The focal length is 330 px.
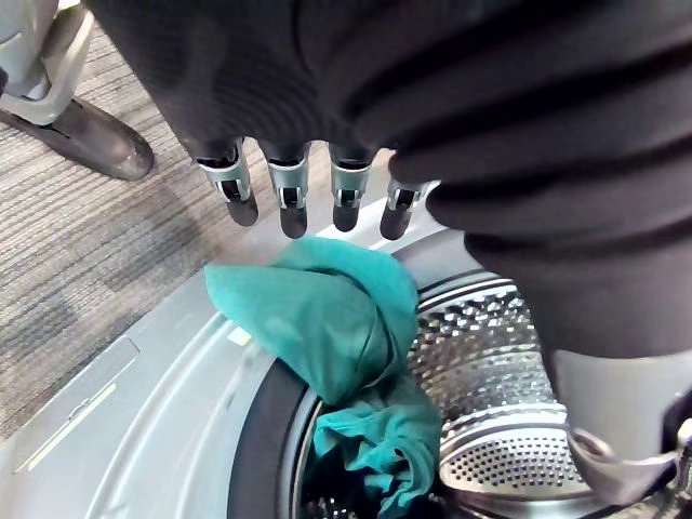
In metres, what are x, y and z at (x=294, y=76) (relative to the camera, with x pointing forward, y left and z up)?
(0.063, 0.012, 0.037)

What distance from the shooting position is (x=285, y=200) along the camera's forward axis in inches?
6.53

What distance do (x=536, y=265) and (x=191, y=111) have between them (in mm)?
85

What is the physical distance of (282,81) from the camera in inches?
2.55

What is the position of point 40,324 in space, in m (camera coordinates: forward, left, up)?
(0.388, 0.375, -0.066)

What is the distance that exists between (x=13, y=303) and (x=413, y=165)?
510 mm

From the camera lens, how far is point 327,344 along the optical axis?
0.224m

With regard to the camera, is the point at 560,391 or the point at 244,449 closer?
the point at 560,391

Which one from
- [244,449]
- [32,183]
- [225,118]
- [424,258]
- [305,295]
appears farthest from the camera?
[32,183]

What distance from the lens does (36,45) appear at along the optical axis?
0.260 m

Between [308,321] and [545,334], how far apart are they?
6.42 inches

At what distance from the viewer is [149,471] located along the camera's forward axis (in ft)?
0.610

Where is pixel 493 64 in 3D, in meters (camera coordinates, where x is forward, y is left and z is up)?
(0.046, -0.019, 0.028)

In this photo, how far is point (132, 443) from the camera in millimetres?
204

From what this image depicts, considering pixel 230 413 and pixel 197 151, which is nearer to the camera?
pixel 197 151

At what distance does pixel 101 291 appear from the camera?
421mm

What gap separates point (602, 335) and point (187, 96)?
107 mm

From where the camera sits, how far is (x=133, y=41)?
0.062m

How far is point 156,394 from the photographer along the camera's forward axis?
22.9 cm

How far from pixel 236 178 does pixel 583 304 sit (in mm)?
129

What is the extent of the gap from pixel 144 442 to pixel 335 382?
0.122 meters

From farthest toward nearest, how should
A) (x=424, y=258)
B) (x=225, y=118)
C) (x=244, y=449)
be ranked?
(x=424, y=258) > (x=244, y=449) > (x=225, y=118)

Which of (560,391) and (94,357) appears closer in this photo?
(560,391)
